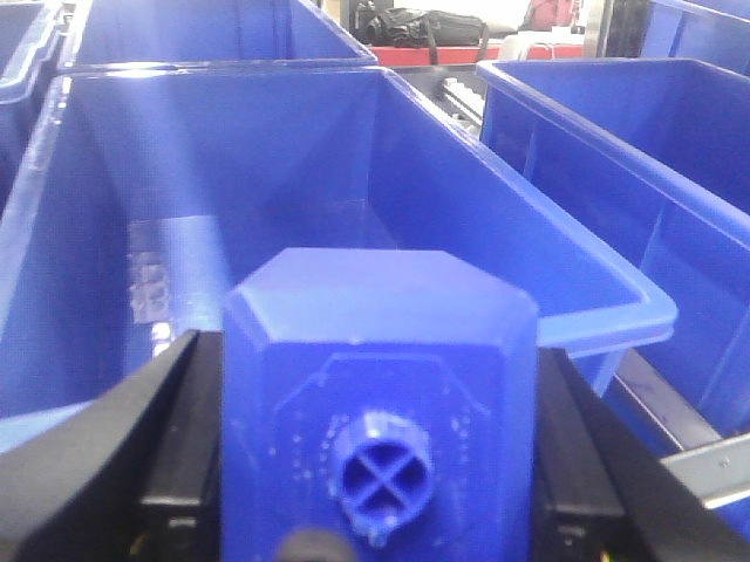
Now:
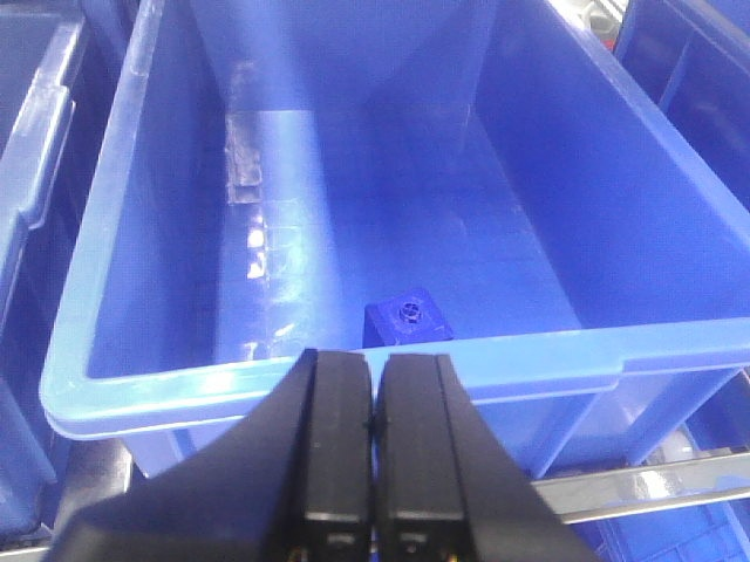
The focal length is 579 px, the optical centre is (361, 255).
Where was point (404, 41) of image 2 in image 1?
[297, 147]
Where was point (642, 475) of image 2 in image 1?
hidden
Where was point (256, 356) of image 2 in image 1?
hidden
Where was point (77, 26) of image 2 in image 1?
out of view
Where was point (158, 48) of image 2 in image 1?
[57, 151]
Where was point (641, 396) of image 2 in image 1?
hidden
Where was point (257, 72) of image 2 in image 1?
[158, 183]
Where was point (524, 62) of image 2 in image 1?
[403, 154]
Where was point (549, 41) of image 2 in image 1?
[420, 132]
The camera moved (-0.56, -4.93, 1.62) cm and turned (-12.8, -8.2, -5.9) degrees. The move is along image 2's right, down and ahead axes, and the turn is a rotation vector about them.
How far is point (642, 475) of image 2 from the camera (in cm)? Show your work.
Same point in image 1: hidden, so can't triangulate
Estimated depth ~ 39.0 cm
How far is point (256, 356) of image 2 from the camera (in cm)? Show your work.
Same point in image 1: hidden, so can't triangulate
Estimated depth ~ 43.3 cm
